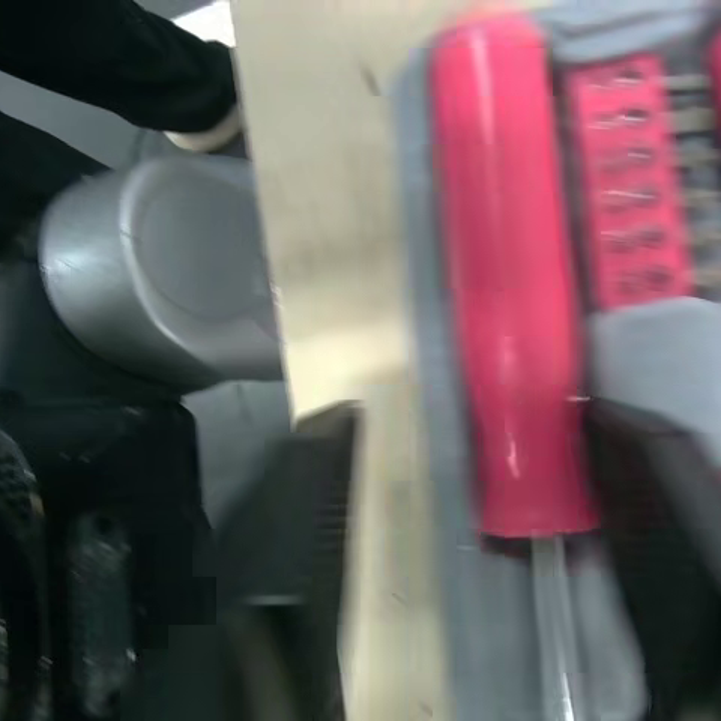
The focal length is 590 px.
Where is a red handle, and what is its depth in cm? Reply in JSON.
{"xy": [506, 301], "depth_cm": 10.3}
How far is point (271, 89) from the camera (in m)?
0.140
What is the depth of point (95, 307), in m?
0.210
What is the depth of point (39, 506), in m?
0.156
